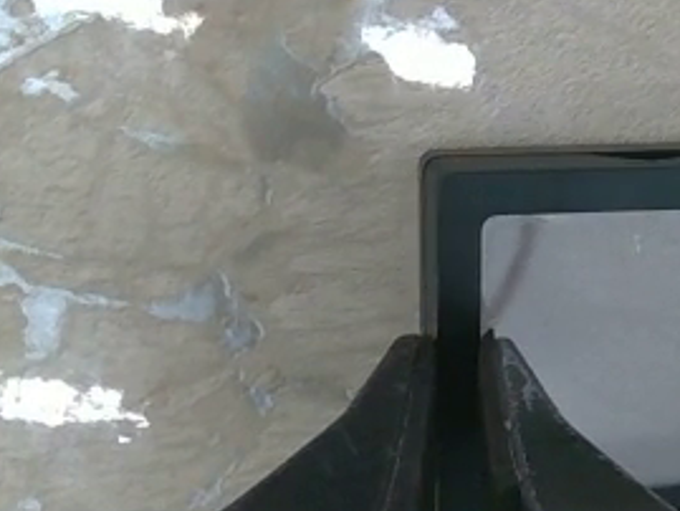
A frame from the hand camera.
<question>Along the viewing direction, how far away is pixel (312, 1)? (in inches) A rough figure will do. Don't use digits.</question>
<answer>six inches</answer>
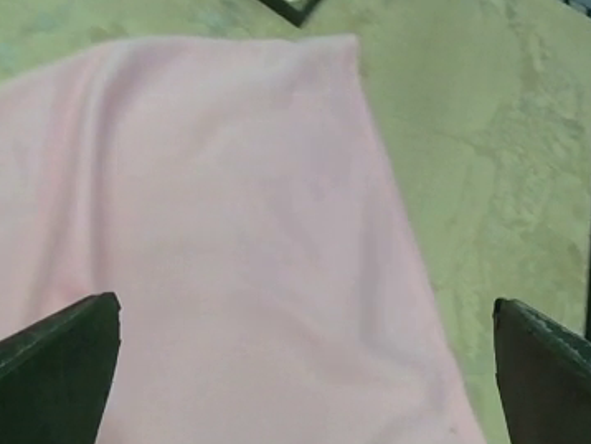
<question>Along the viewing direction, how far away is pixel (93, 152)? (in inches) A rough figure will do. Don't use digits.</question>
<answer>sixteen inches</answer>
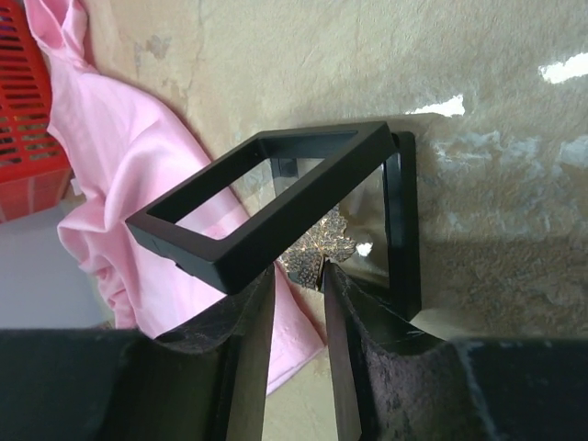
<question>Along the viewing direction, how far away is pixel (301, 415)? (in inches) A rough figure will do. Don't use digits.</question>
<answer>nine inches</answer>
